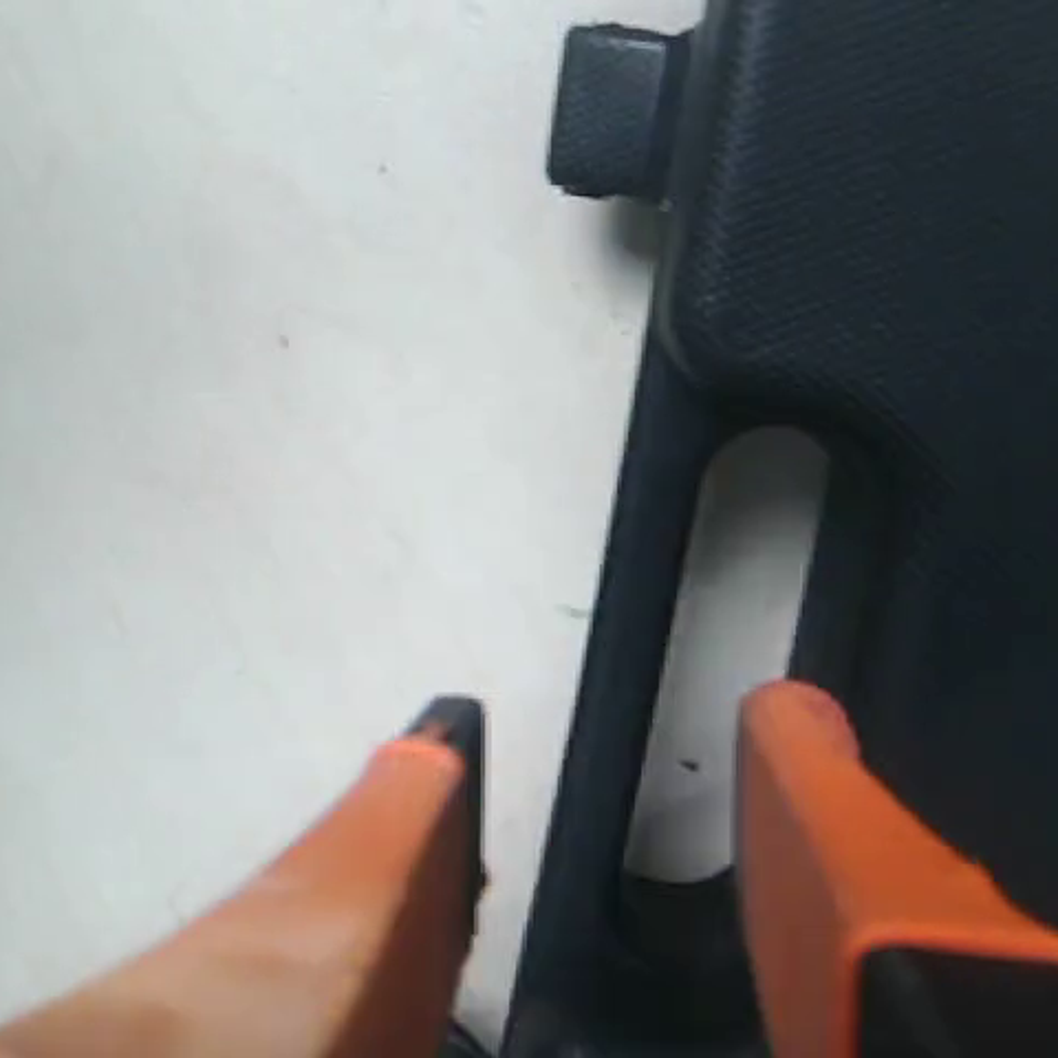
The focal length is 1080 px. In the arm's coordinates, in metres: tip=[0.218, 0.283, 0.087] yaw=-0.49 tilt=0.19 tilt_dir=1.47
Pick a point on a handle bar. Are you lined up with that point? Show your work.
Handle bar: at (618, 574)
Spot straight below the gripper: (634, 639)
Offset right in the image ~ -0.002 m
Offset up in the image ~ 0.010 m
Image right, in the arm's axes = (cos(yaw), sin(yaw)) = (cos(-0.49), sin(-0.49)) = (0.882, -0.471)
Image up, in the arm's axes = (-sin(yaw), cos(yaw)) = (0.471, 0.882)
Move = offset right * image right + offset up * image up = -0.002 * (0.882, -0.471) + 0.010 * (0.471, 0.882) = (0.003, 0.010) m
New position = tip + move = (0.218, 0.283) + (0.003, 0.010) = (0.221, 0.293) m
Distance to move = sqrt(0.003**2 + 0.010**2) = 0.010 m
Lined up (within 0.02 m)? 0.010 < 0.02, so yes
